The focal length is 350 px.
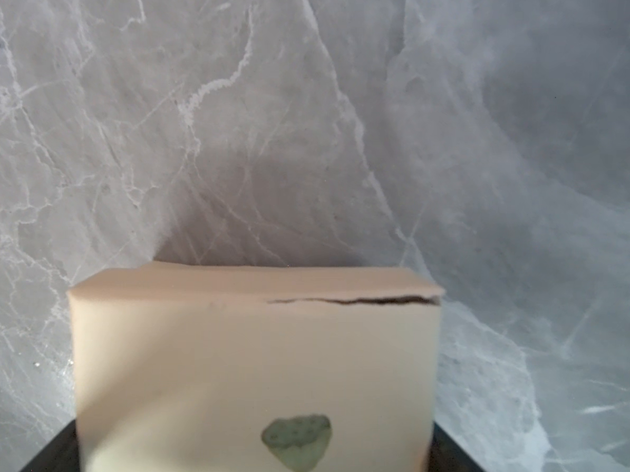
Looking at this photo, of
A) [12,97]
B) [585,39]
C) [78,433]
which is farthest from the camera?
[585,39]

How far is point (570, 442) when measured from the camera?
0.157 meters

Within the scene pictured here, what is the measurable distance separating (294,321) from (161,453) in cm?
4.3

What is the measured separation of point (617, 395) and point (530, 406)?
3.1cm

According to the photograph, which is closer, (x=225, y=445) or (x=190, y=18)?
(x=225, y=445)

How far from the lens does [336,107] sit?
5.08 inches

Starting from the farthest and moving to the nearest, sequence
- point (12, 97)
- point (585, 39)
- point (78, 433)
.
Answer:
point (585, 39) → point (12, 97) → point (78, 433)

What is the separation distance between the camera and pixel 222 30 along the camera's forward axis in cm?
12.0

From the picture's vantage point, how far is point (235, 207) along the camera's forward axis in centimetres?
12.9

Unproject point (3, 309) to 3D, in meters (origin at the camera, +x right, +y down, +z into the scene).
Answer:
(-0.125, 0.028, 0.122)

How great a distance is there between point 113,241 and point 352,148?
0.095 metres

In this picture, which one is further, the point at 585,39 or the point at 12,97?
the point at 585,39

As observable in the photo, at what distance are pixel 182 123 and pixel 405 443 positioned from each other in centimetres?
11.3

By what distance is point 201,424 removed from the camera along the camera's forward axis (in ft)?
0.258

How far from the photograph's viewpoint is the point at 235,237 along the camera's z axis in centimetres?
13.0

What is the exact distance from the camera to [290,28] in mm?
123

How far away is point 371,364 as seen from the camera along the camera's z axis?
83 millimetres

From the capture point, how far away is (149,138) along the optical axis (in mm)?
122

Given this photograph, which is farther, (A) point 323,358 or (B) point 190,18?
(B) point 190,18

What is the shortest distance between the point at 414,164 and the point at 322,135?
34 mm

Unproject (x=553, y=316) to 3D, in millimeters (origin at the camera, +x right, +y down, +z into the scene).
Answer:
(85, 28, 149)

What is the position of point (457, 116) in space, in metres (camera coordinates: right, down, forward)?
(0.048, -0.039, 0.135)

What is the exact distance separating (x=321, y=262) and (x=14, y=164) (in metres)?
0.122
